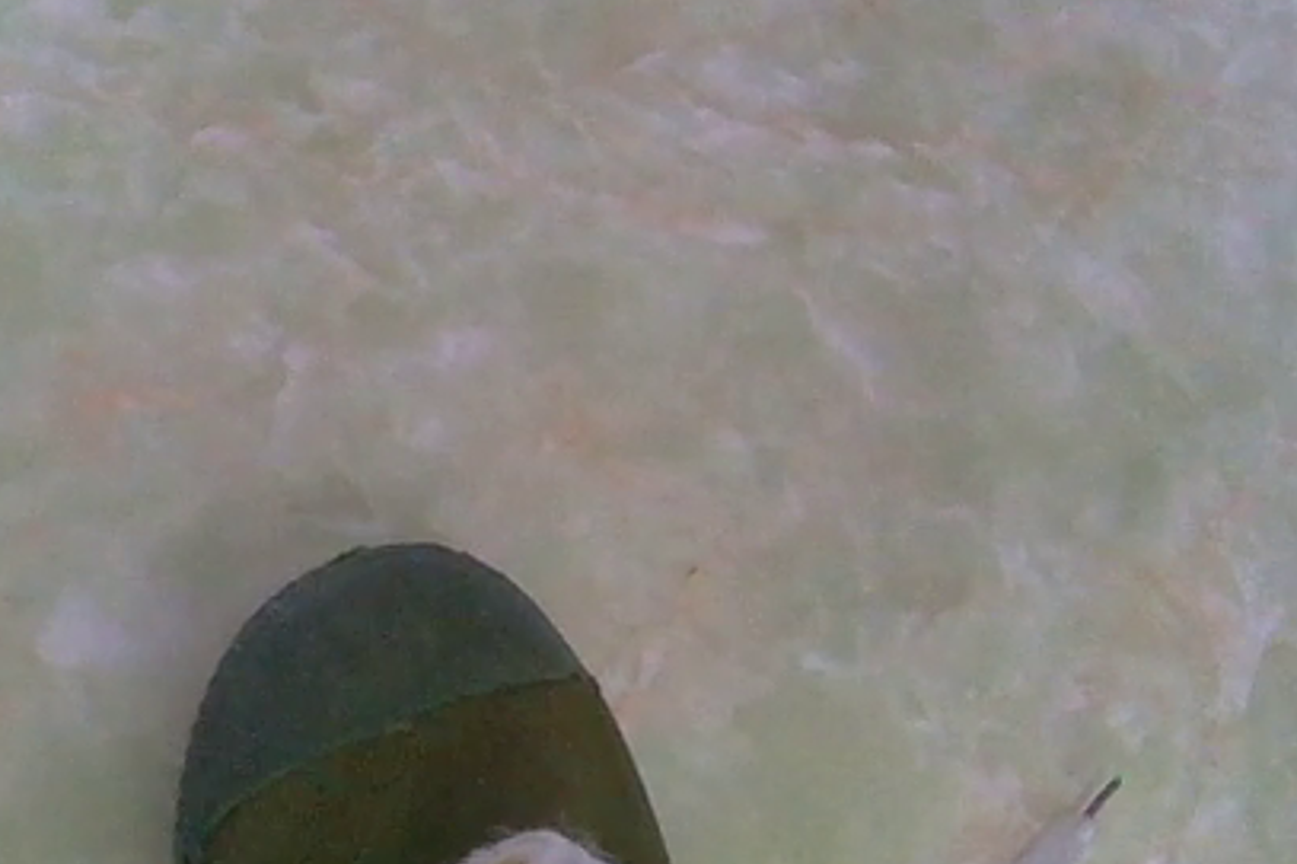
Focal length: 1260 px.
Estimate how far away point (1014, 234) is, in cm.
41.5
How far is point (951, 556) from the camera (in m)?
0.360
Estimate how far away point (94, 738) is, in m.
0.260
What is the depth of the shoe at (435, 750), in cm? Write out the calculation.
Actual size: about 8.9 cm
Edges: (178, 821), (605, 705)
Size in the image = sqrt((605 - 178)^2 + (821 - 705)^2) = 442 px
Distance = focal length * actual size / size in the image = 1260 * 8.9 / 442 = 25.4 cm
